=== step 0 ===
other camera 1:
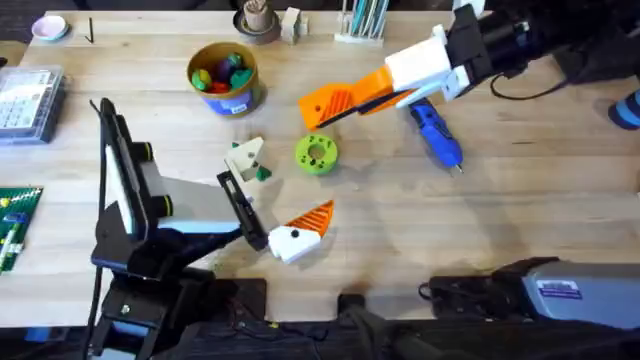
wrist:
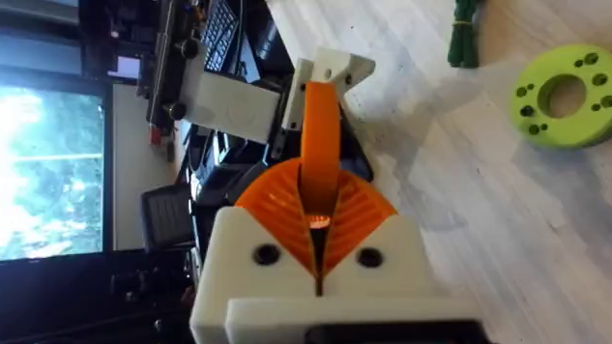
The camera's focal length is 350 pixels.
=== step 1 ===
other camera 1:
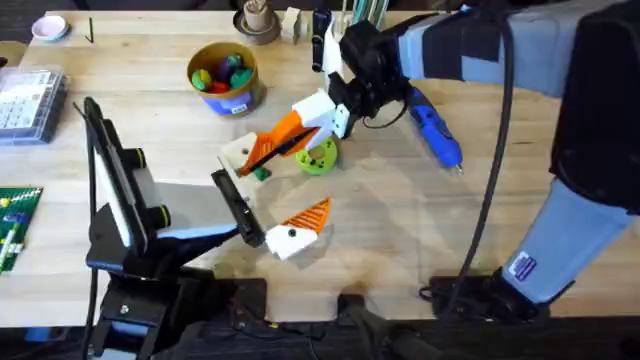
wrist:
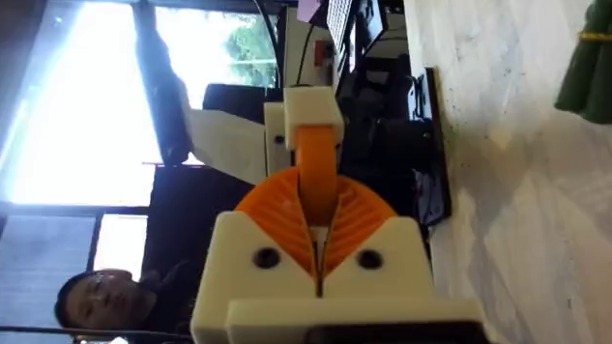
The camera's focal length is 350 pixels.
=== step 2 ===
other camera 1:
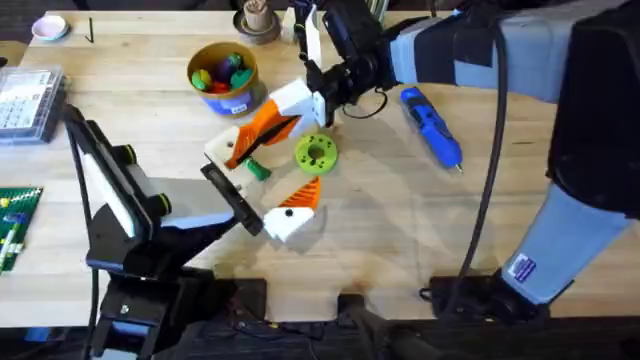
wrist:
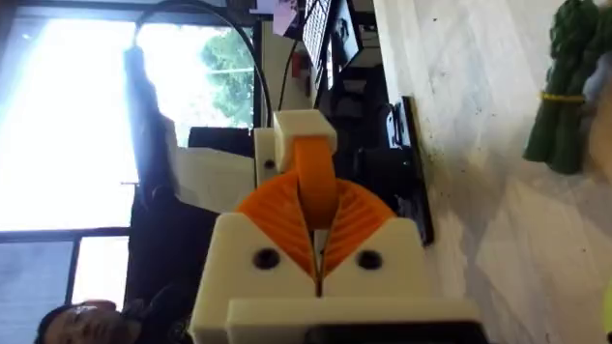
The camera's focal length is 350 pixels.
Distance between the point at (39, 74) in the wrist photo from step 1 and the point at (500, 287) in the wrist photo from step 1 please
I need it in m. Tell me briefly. Somewhere around 3.164 m.
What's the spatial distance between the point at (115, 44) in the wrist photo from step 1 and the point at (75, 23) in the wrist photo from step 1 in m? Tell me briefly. 0.364 m
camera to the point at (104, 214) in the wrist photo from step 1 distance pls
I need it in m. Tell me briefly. About 2.238 m.
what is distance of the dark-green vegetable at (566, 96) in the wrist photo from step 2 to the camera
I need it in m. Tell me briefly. 0.200 m.
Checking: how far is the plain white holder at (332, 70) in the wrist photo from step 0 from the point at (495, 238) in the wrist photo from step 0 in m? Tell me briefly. Approximately 0.243 m.
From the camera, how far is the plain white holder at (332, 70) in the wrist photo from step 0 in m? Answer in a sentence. I'd say 0.326 m.
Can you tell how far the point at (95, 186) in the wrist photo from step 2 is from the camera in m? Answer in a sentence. It's about 2.324 m away.
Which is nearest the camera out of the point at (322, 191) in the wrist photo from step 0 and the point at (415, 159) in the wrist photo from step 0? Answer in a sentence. The point at (322, 191) in the wrist photo from step 0 sits closer.
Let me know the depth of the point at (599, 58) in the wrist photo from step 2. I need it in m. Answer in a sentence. I'd estimate 0.193 m.
